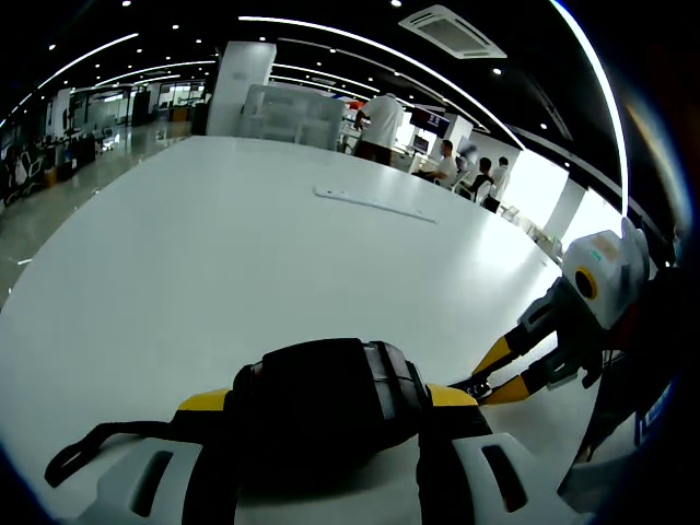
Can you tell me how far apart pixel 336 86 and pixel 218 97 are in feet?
11.375

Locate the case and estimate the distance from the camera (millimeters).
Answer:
(335,366), 71 millimeters

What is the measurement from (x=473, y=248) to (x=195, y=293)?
0.511 m

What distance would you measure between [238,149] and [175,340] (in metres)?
0.602

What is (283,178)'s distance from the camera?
42.3cm

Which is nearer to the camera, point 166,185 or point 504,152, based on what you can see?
point 166,185

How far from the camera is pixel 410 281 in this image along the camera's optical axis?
10.75 inches

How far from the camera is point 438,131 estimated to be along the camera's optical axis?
11.074 feet

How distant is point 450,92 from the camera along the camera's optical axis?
3.677 meters

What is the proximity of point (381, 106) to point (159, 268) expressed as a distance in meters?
2.800

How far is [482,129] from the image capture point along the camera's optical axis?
4.504 m

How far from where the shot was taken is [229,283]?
7.44 inches

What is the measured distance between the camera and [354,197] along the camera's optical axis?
44.3cm

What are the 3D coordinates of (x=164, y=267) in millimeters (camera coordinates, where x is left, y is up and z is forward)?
(165, 9, 177)

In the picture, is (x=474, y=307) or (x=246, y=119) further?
(x=246, y=119)

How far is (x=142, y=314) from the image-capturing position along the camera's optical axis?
0.135 metres

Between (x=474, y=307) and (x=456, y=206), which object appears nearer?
(x=474, y=307)

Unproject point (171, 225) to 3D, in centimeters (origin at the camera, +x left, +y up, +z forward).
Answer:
(20.1, 6.2, 22.3)
